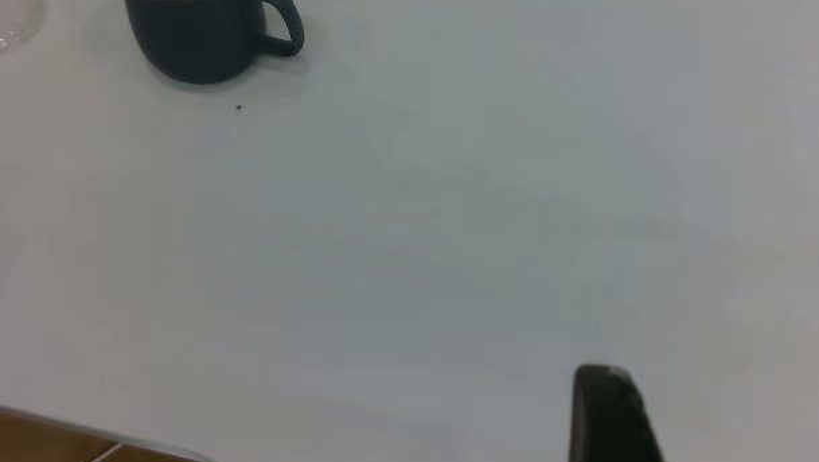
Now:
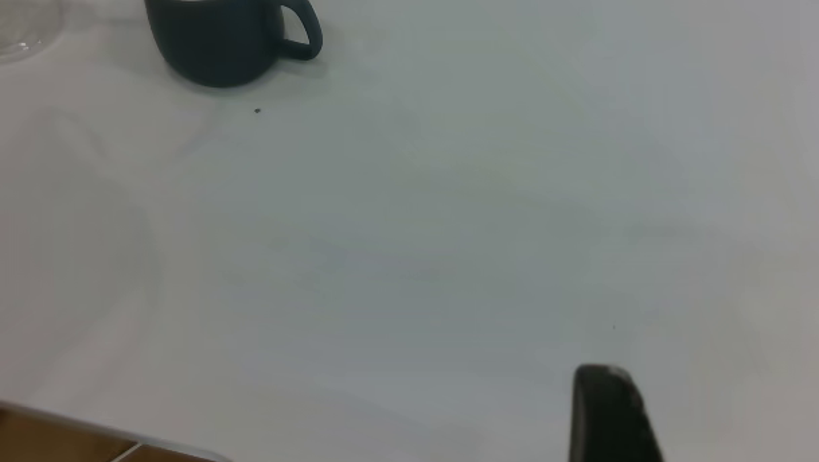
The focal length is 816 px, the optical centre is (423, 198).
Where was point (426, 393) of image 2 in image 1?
[409, 391]
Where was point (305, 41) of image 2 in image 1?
[287, 37]
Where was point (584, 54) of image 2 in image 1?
[566, 51]
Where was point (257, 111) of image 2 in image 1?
[238, 107]
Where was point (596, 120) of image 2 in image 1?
[578, 117]
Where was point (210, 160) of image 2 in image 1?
[191, 158]
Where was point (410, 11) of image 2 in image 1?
[393, 7]
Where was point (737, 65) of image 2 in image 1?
[718, 62]
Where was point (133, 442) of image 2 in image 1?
[113, 441]
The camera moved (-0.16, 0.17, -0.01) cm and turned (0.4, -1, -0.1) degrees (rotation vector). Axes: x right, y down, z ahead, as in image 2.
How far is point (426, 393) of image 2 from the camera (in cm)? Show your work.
Same point in image 1: (409, 391)
Lens distortion: small
Corrected for the turn = (409, 391) rotated by (-0.4, 1, 0.1) degrees = (423, 397)
Disparity in y = 397 - 393 = 4 px, too small to triangulate
Estimated depth ≈ 47.3 cm
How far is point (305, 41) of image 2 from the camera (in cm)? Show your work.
Same point in image 1: (287, 37)
Lens distortion: small
Corrected for the turn = (287, 37) rotated by (-0.4, 1, 0.1) degrees = (302, 43)
Disparity in x = 302 - 305 = -3 px, too small to triangulate
Estimated depth ≈ 61.1 cm
